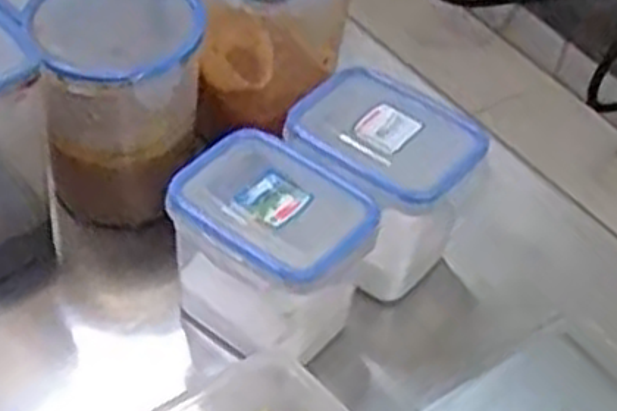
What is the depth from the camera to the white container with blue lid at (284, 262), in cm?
70.3
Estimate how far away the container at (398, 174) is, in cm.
73.6
